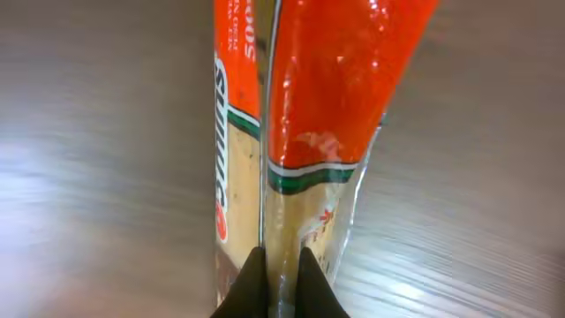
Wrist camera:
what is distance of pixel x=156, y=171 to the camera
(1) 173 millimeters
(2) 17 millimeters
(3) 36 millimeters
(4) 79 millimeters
1
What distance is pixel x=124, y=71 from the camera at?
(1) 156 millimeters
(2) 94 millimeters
1
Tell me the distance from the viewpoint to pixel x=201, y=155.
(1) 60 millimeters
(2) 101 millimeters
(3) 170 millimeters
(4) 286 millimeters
3
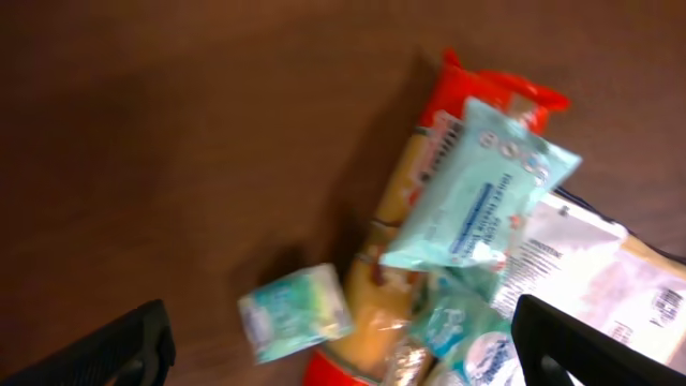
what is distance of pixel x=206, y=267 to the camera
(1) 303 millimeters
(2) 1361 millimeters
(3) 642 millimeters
1
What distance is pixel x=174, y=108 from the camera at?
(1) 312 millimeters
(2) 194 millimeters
1
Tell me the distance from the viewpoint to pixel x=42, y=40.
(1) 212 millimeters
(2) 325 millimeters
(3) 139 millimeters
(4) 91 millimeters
2
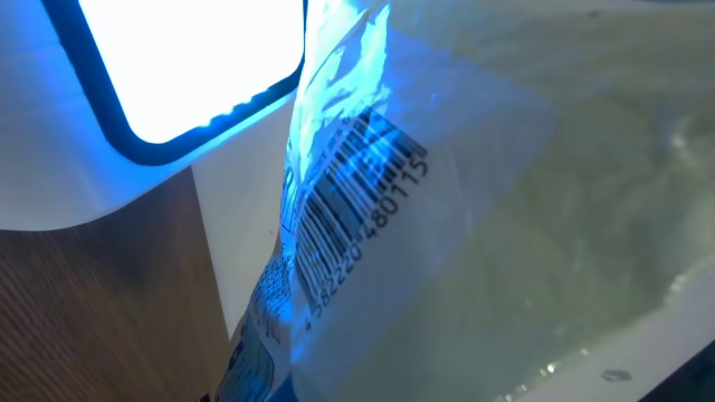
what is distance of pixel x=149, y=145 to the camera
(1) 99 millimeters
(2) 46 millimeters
1
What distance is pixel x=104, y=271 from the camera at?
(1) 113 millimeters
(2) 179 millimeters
2
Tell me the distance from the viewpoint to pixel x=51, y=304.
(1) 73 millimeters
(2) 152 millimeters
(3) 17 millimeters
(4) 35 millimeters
2
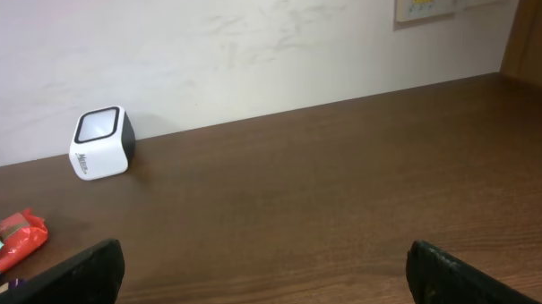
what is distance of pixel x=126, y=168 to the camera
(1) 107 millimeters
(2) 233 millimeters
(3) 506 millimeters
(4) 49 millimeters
3
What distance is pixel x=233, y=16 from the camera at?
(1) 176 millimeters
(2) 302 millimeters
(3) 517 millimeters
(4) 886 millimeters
3
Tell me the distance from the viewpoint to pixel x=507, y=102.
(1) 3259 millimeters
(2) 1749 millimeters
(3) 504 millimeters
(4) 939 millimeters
3
